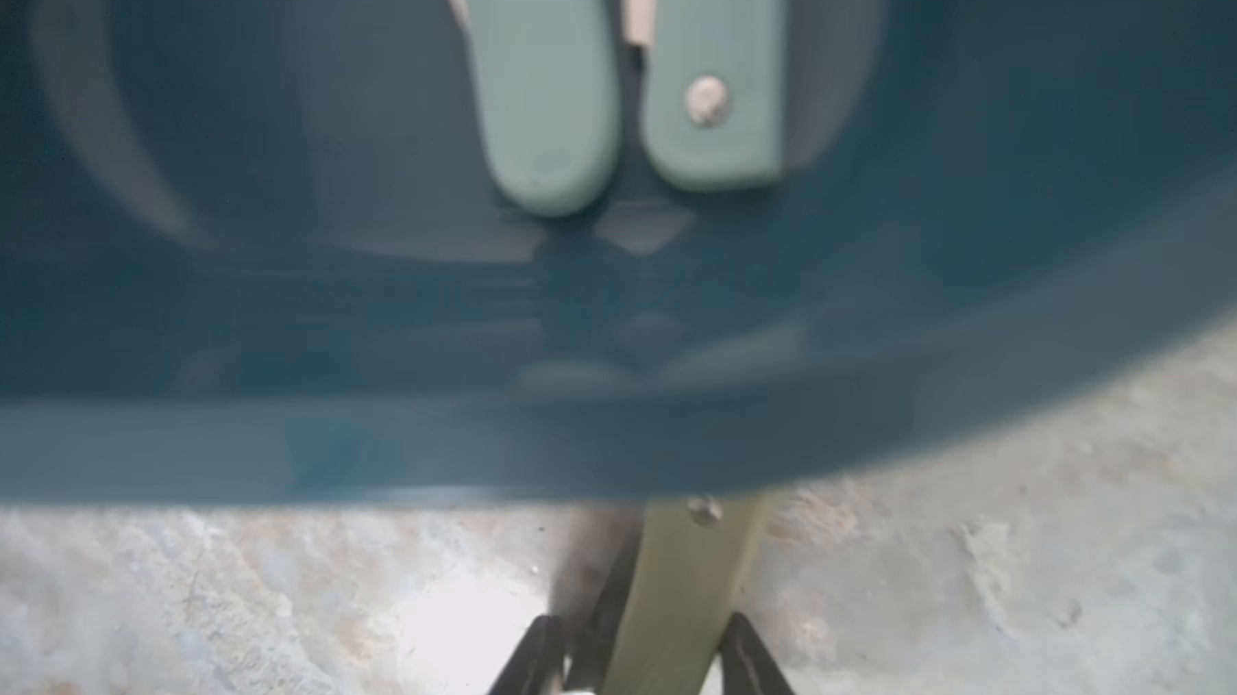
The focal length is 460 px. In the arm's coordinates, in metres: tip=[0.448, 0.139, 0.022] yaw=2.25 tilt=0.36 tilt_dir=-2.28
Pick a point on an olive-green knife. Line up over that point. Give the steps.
Olive-green knife: at (684, 610)
Going straight down, the gripper lands at: (641, 630)
Error right in the image ≈ 0.009 m
Error up in the image ≈ 0.009 m
Image right, in the arm's axes = (cos(yaw), sin(yaw)) = (cos(2.25), sin(2.25)) = (-0.628, 0.778)
Image up, in the arm's axes = (-sin(yaw), cos(yaw)) = (-0.778, -0.628)
Move = error right × image right + error up × image up = 0.009 × (-0.628, 0.778) + 0.009 × (-0.778, -0.628) = (-0.013, 0.001) m
Goal = tip + move = (0.448, 0.139) + (-0.013, 0.001) = (0.435, 0.140) m
Distance to move = √((-0.013)² + 0.001²) = 0.013 m
Lined up before moving (within 0.02 m)? 0.013 < 0.02, so yes
